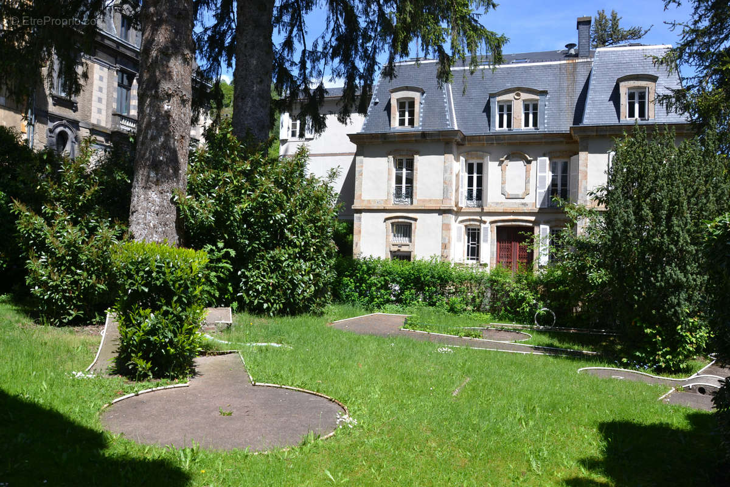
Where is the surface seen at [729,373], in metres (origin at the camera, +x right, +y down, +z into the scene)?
(6.10, 2.18, 8.84)

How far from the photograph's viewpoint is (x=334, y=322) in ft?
40.1

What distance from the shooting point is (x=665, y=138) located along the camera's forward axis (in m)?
10.2

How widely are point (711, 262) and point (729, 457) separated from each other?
1.58 m

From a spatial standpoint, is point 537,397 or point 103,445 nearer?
point 103,445

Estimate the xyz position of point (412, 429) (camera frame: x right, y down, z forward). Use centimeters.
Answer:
(45, 179, 509)

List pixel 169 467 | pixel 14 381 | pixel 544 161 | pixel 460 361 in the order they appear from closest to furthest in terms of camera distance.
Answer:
pixel 169 467 → pixel 14 381 → pixel 460 361 → pixel 544 161

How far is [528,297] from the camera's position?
47.3 ft

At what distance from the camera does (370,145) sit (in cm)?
2866

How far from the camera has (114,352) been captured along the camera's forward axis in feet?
23.4

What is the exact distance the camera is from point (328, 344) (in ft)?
28.9

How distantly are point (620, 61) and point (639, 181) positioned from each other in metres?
19.8

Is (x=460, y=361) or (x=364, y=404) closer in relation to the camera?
(x=364, y=404)

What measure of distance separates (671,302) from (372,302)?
345 inches

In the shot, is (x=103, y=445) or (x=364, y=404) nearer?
(x=103, y=445)

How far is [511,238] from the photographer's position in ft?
92.1

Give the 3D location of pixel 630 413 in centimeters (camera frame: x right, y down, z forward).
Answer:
(308, 197, 612)

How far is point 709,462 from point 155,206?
839cm

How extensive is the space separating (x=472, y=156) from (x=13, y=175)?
2199 cm

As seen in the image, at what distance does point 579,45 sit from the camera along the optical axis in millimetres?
29188

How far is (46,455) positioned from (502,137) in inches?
1041

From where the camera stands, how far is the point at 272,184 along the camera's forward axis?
36.3 feet

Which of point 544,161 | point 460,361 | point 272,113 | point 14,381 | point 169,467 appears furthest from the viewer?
point 544,161
